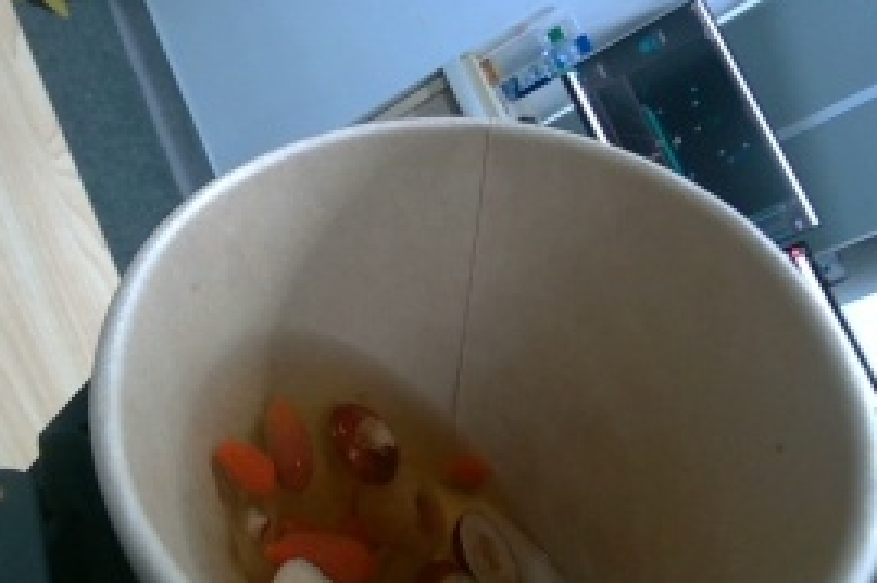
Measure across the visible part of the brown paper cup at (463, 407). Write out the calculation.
Actual span ≈ 7.4 cm
Edge pixels: (96, 407), (865, 407)
Apparent span = 865 - 96 = 769 px
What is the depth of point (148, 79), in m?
1.71
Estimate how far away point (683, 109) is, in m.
1.64
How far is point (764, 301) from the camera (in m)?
0.08
